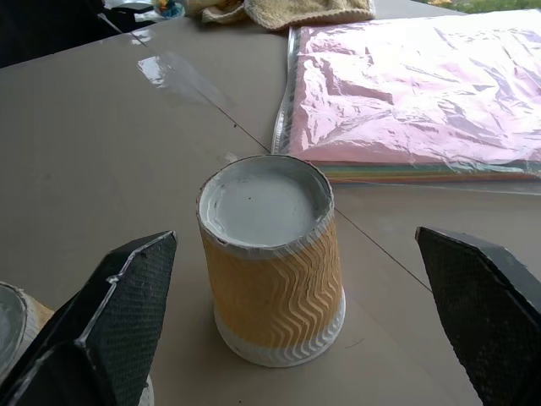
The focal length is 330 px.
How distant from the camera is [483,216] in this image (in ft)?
0.69

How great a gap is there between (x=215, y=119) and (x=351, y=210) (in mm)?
167

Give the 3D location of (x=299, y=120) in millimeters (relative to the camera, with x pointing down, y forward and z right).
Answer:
(-69, 278, 27)

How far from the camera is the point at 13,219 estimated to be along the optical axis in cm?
24.8

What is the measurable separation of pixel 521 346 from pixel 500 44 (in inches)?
15.95

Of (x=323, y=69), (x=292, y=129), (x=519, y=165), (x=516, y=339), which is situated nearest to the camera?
(x=516, y=339)

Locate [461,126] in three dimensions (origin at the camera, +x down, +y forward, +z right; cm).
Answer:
(-6.0, 25.7, 15.1)

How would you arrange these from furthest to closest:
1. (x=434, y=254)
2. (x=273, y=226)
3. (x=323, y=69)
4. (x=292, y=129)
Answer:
(x=323, y=69) > (x=292, y=129) > (x=273, y=226) > (x=434, y=254)

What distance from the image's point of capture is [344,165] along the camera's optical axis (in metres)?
0.24

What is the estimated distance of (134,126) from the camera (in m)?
0.33

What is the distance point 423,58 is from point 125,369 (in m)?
0.39

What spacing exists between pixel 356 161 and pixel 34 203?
0.25 metres

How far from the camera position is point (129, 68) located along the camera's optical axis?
41.9 centimetres

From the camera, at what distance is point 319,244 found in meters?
0.12

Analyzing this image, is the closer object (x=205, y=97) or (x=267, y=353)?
(x=267, y=353)

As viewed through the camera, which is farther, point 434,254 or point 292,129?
point 292,129

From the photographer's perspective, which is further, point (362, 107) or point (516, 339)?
point (362, 107)

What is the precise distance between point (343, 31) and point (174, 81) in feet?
0.71

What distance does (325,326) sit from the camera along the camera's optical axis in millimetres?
154

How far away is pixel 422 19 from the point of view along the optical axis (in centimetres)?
42.4

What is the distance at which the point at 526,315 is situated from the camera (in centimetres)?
5.9

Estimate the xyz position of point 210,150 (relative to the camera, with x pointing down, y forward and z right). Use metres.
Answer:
(-0.046, 0.290, -0.049)

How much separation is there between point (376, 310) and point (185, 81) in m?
0.32
